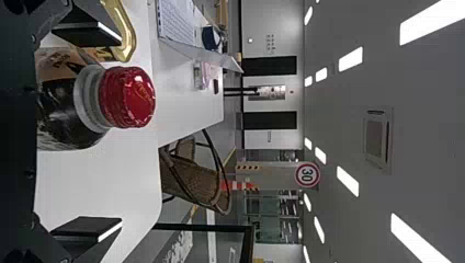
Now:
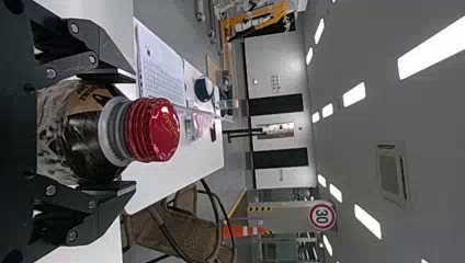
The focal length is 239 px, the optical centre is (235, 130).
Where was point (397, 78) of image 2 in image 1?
[397, 43]
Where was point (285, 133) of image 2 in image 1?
[276, 95]
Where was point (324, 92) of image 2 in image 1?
[319, 56]
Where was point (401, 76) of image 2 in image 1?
[402, 41]
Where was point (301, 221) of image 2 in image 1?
[284, 180]
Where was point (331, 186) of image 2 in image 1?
[317, 149]
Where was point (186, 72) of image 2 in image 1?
[196, 18]
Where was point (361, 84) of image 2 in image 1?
[359, 49]
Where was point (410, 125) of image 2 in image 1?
[402, 92]
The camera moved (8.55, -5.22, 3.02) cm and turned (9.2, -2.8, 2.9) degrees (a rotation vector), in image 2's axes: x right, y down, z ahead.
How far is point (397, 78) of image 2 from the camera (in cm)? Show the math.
In image 1: (397, 43)
Lens distortion: small
Corrected for the turn = (397, 43) rotated by (-9.2, 2.8, -2.9) degrees = (403, 74)
Shift in x = 403 − 397 = 6 px, too small to triangulate
Estimated depth ≈ 302.0 cm
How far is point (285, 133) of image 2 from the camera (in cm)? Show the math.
In image 1: (276, 95)
Lens distortion: small
Corrected for the turn = (276, 95) rotated by (-9.2, 2.8, -2.9) degrees = (287, 131)
Shift in x = 287 − 285 = 2 px, too small to triangulate
Estimated depth ≈ 912.3 cm
